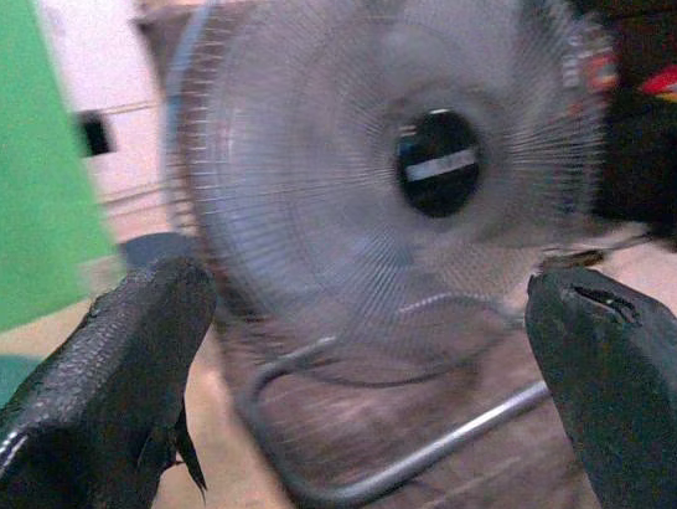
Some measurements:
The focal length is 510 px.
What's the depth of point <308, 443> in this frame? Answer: It's 21.6 inches away.
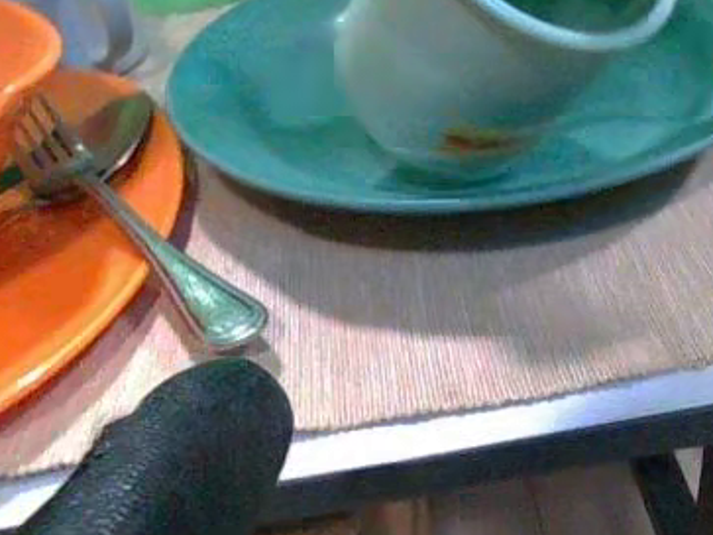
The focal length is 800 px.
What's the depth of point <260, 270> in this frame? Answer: It's 10.0 inches away.
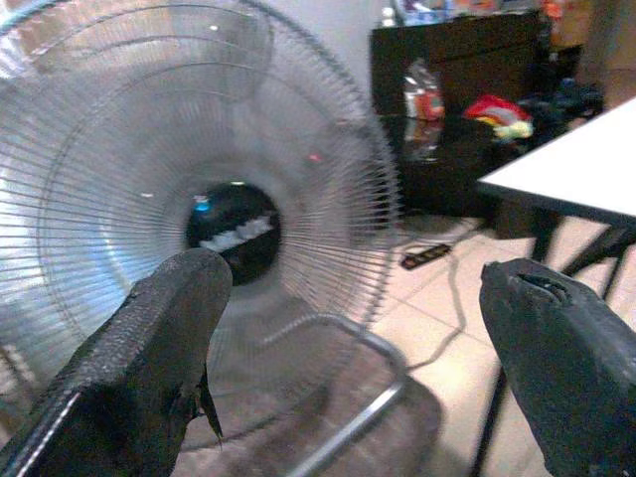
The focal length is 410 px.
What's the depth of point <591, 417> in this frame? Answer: It's 2.5 inches away.
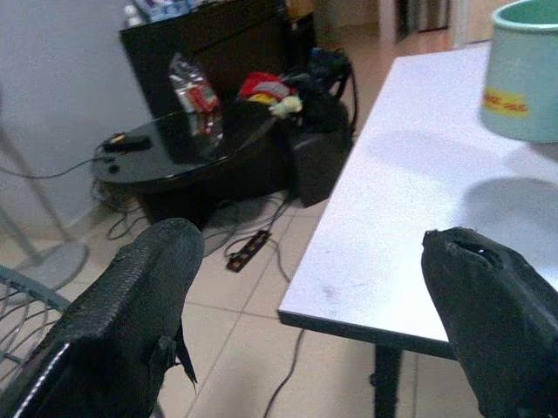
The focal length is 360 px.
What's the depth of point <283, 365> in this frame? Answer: It's 35.3 inches away.
